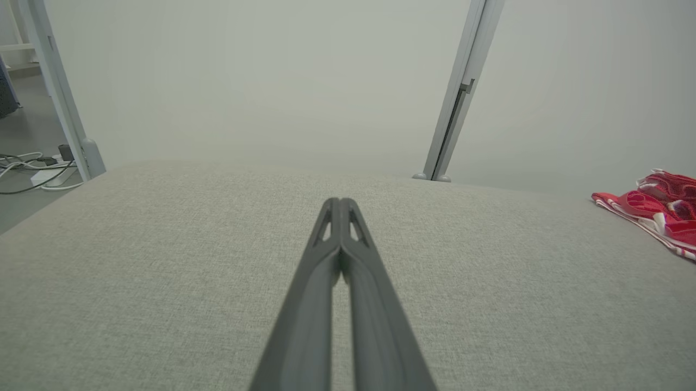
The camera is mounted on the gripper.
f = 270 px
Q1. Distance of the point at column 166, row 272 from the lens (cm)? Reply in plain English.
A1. Maybe 23.4 cm.

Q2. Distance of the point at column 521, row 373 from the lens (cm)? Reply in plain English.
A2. Maybe 18.7 cm.

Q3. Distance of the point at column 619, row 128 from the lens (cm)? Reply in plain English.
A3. Maybe 67.0 cm.

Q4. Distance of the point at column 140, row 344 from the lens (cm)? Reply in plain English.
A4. Maybe 18.1 cm.

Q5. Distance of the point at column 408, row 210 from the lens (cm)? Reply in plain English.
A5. Maybe 35.3 cm.

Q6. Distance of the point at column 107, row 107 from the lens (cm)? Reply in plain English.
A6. Maybe 71.3 cm.

